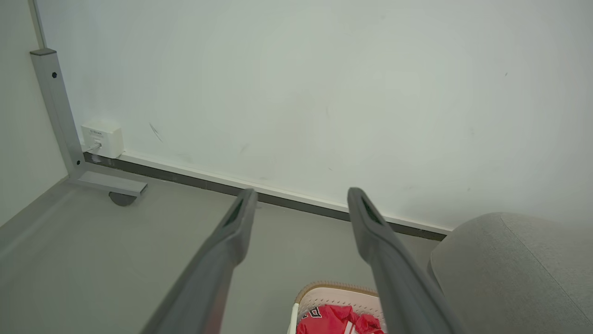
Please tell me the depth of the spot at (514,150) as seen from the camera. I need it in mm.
669 mm.
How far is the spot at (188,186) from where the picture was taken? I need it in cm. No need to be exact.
78 cm.
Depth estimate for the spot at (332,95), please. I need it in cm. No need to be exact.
60 cm.
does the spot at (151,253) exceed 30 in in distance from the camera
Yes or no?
No.
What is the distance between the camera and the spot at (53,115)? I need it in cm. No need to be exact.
48 cm.
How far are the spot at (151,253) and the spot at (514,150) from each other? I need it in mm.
1080 mm.
